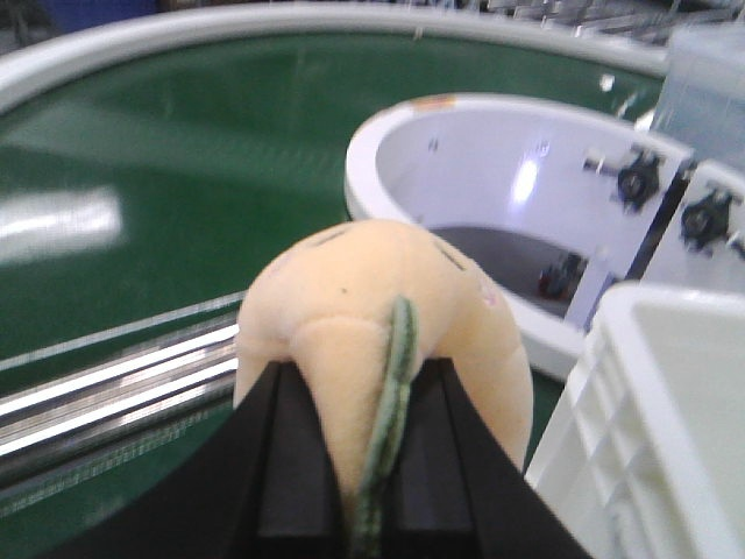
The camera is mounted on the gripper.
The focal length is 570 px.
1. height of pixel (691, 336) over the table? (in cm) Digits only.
21.2
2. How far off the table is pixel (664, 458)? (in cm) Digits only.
22.4
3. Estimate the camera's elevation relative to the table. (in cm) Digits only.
38.5
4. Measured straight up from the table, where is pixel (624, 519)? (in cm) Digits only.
18.6
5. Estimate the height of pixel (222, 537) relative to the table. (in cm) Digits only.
31.7
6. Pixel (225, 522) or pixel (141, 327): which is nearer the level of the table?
pixel (141, 327)
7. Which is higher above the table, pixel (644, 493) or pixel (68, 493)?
pixel (644, 493)
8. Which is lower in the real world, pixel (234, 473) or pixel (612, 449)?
pixel (612, 449)
